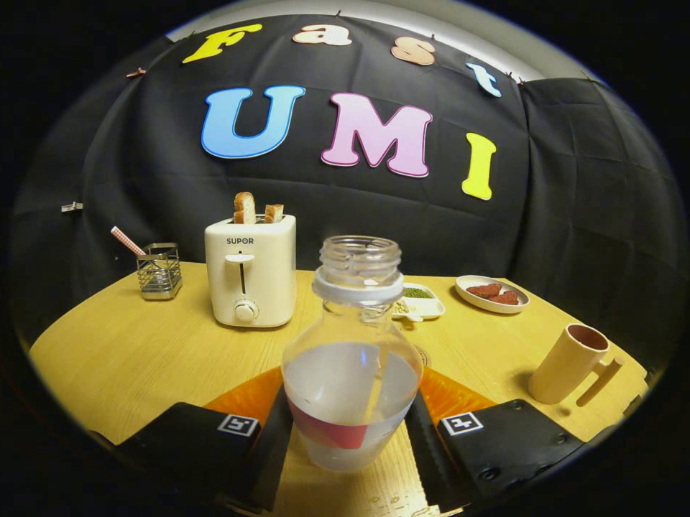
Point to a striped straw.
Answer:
[127,241]

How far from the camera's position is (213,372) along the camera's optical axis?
0.642 feet

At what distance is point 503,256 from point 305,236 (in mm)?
843

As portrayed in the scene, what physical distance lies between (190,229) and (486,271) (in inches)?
42.65

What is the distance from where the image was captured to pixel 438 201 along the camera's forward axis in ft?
2.327

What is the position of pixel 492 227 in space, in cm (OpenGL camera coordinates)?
(59.0, 15.1, -80.6)

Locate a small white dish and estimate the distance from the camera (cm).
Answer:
(422,305), 41.2 cm

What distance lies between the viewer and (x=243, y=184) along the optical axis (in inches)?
22.34

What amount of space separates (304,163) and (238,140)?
21.1 cm

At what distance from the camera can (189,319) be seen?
0.936ft

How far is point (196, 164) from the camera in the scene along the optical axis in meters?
0.512

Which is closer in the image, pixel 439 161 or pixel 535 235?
pixel 439 161

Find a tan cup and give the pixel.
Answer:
(568, 362)

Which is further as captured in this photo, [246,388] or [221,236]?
[221,236]

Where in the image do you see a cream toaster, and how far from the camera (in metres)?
[251, 271], 0.270 metres

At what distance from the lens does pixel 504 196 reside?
0.789 metres

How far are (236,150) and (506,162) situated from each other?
101.8cm

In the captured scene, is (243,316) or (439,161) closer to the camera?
(243,316)

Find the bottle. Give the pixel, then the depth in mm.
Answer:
(351, 373), 79 mm

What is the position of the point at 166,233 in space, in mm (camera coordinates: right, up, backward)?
(-516, 91, -533)

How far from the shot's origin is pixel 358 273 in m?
0.080

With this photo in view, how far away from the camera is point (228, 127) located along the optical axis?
0.508 meters

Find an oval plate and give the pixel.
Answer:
[491, 294]
